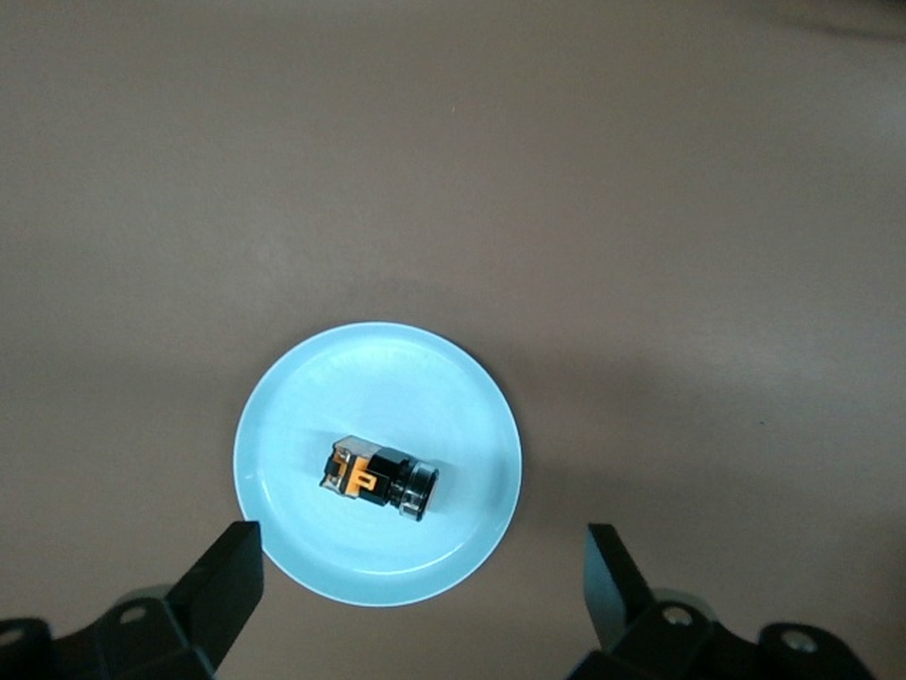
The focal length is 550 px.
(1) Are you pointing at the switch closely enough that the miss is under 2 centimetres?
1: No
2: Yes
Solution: 1: No
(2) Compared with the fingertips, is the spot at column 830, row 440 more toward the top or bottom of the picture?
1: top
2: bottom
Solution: 1: top
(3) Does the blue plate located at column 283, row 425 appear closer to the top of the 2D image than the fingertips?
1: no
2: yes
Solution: 2: yes
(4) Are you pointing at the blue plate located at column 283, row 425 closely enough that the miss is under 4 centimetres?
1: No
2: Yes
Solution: 1: No
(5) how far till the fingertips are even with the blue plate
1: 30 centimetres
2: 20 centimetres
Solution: 2: 20 centimetres
